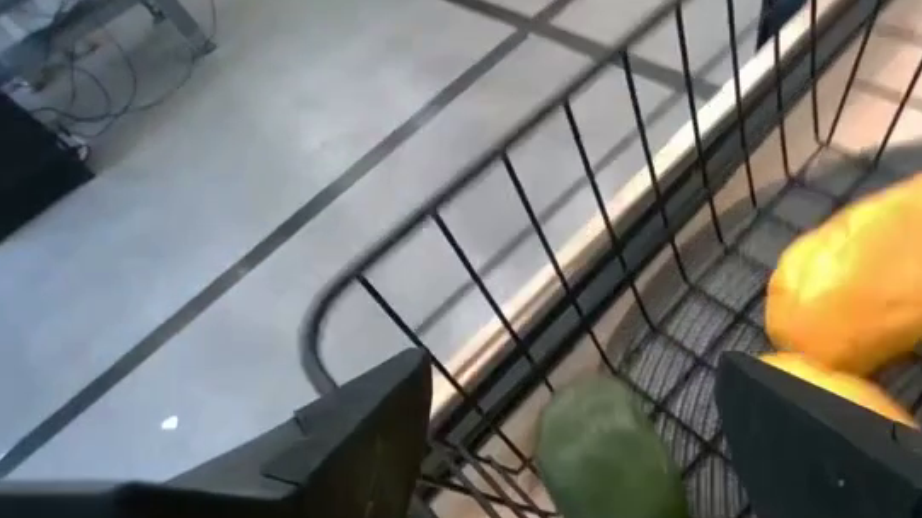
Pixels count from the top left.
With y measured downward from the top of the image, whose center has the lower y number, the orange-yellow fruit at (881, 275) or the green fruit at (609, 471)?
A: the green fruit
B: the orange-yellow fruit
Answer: B
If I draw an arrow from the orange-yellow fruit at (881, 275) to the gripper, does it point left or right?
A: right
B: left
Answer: B
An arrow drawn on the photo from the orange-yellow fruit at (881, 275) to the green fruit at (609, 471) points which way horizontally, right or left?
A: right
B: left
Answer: B
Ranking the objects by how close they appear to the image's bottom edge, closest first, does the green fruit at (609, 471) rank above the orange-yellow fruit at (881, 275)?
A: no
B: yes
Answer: B
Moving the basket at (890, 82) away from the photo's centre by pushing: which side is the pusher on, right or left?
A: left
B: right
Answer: A
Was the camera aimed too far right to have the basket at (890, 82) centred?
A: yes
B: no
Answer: B
